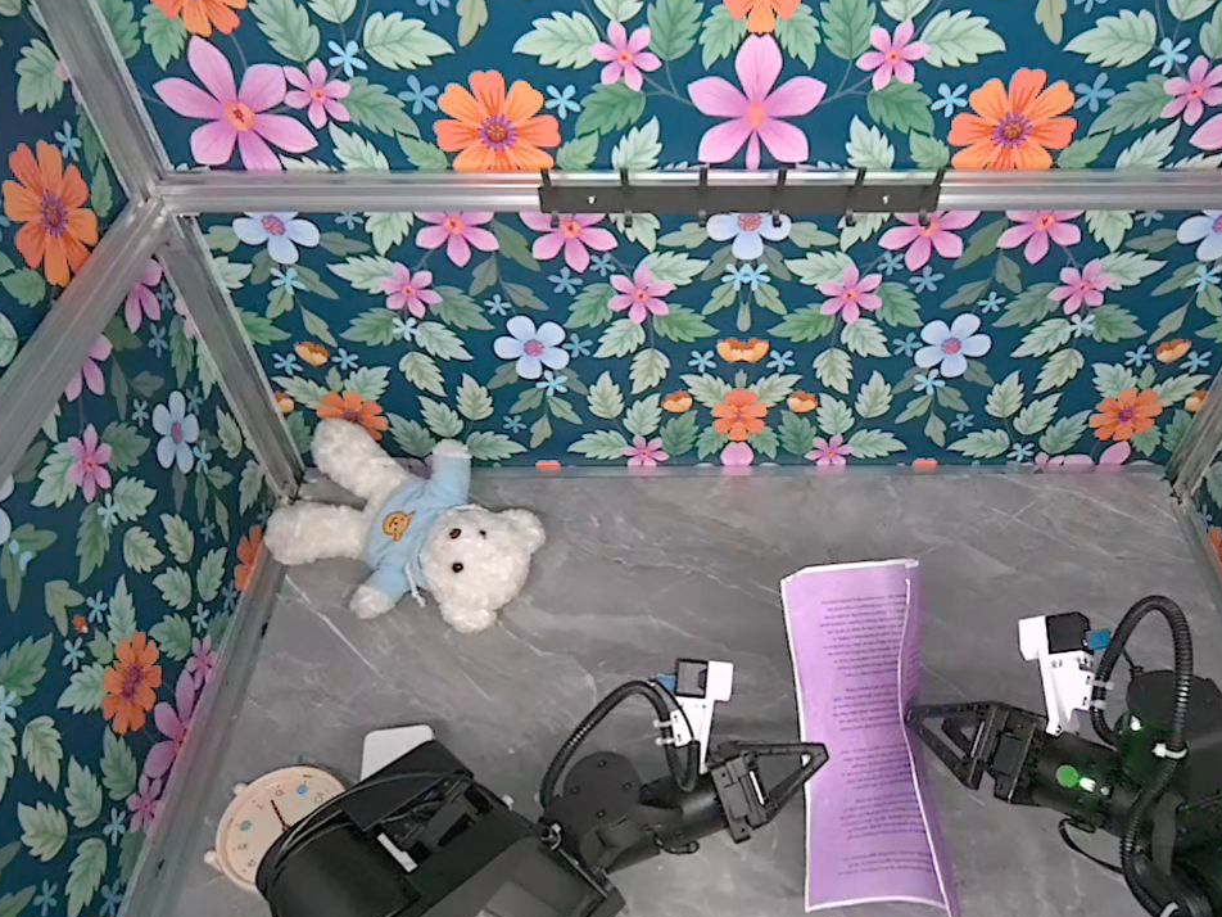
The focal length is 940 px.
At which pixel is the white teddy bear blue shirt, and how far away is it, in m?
(416, 529), 1.051 m
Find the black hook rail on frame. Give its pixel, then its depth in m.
(625, 198), 0.930 m
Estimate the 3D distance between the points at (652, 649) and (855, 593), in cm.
30.8
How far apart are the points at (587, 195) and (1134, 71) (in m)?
0.526
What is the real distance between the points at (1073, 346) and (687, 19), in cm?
58.6
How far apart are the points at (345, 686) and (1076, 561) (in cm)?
86.4
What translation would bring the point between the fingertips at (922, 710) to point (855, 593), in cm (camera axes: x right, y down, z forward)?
-4.3, -9.2, 6.0
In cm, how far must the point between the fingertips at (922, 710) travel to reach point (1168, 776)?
21.3
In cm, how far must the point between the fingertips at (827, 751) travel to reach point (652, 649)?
32.0
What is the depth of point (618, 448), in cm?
122.8
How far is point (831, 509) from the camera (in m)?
1.186
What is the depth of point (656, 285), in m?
1.055
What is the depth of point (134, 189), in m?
0.930
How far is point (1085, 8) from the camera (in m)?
0.830
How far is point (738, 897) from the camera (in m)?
0.884
